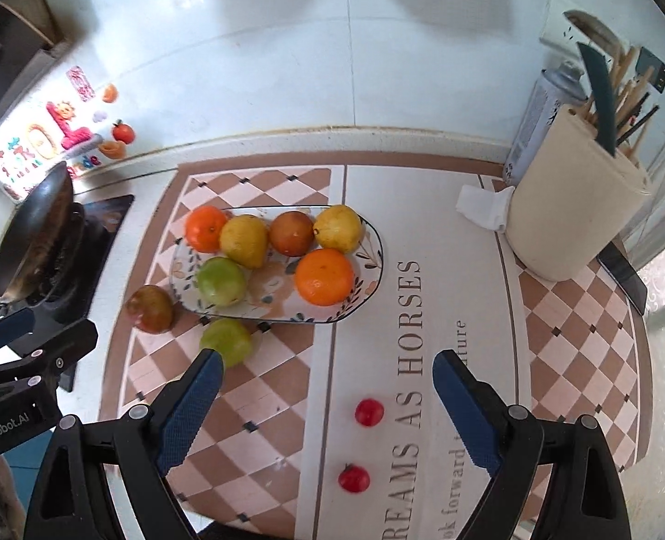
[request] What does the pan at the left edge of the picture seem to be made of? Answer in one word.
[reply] Metal
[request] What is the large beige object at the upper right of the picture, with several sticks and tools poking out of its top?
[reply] It is a container holding kitchen utensils.
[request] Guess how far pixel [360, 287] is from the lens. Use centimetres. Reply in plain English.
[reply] Roughly 33.2 centimeters from the viewpoint.
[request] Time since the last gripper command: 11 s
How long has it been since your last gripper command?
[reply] It has been 11 s since my last gripper command.
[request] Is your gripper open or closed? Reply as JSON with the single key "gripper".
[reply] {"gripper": "open"}
